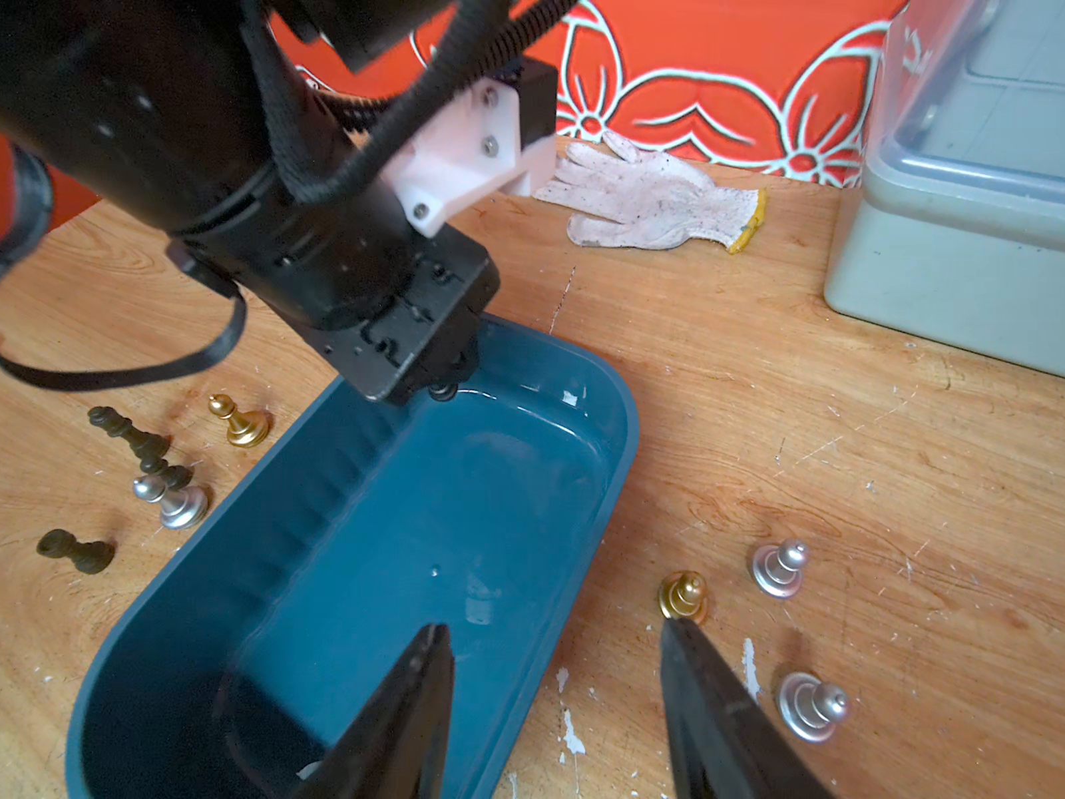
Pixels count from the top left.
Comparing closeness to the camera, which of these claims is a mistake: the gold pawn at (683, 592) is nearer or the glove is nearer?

the glove is nearer

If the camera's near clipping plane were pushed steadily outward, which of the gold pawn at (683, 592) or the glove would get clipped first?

the gold pawn

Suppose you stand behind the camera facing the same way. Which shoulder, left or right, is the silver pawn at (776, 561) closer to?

right

